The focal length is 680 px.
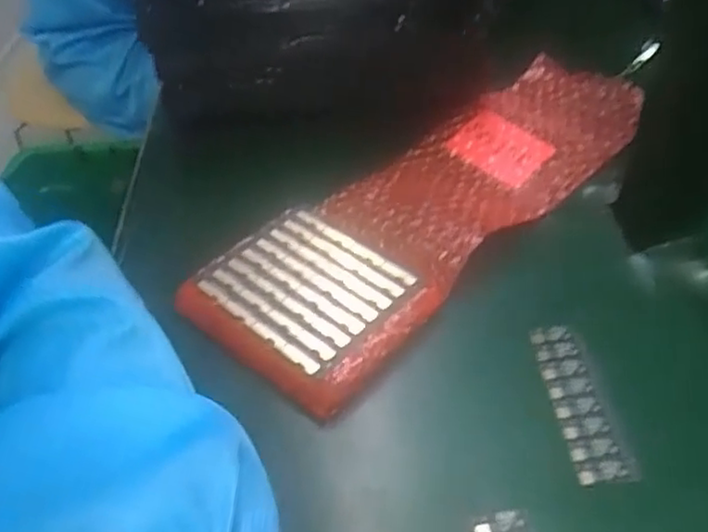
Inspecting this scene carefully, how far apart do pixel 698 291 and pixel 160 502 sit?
339 millimetres

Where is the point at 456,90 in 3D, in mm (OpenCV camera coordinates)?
(81, -140, 530)

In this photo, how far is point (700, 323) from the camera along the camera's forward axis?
40.2 cm

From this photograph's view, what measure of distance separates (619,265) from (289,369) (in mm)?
218

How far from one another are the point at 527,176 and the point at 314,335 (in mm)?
223

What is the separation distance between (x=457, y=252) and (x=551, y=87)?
24.1cm

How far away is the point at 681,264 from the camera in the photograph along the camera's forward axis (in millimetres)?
429

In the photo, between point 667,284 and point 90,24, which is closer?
point 667,284

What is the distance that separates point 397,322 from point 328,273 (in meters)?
0.054

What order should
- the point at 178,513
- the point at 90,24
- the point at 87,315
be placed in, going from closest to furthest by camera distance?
the point at 178,513
the point at 87,315
the point at 90,24

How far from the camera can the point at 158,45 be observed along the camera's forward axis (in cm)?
46.9

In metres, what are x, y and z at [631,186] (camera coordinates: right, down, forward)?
(0.185, -0.054, 0.457)

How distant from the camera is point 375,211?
0.470 m

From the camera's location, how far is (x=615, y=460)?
346mm

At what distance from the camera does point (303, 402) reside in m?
0.369

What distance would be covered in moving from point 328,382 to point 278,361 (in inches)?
1.31

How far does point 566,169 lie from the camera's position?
50.6cm

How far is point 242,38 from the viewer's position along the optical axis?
18.69 inches

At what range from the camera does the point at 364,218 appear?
18.51 inches

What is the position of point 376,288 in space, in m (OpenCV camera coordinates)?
(0.013, 0.013, 0.406)

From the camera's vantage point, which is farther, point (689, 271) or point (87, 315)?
point (689, 271)

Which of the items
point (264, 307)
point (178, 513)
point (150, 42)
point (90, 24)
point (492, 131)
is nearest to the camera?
point (178, 513)

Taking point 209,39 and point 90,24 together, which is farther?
point 90,24
